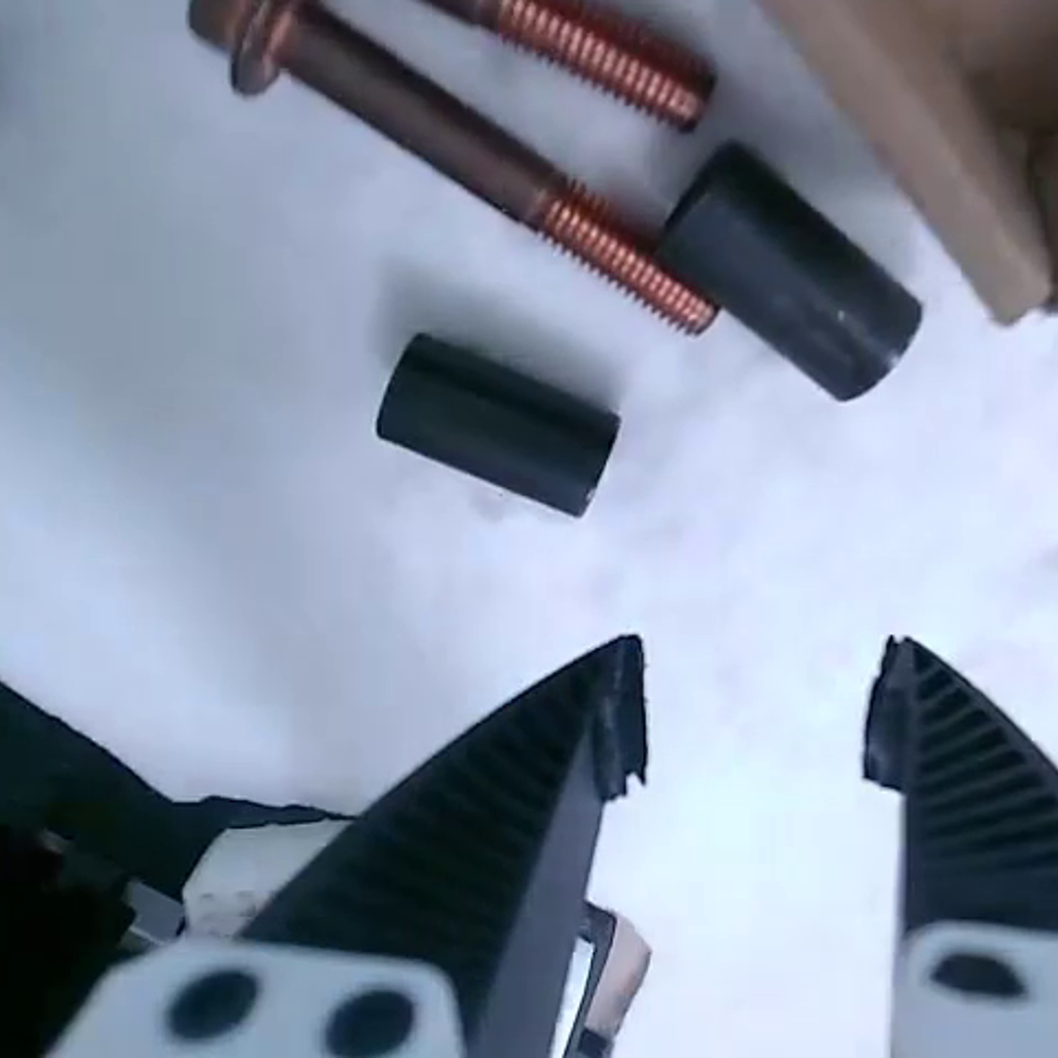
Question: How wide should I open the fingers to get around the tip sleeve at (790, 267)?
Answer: It's about 17 millimetres across.

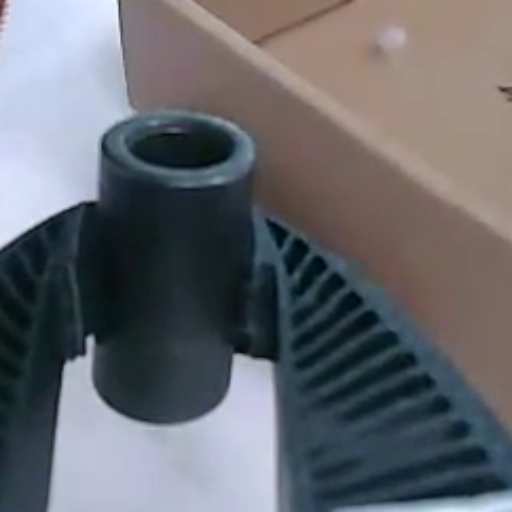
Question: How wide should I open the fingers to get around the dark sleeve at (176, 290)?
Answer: It's about 24 millimetres across.

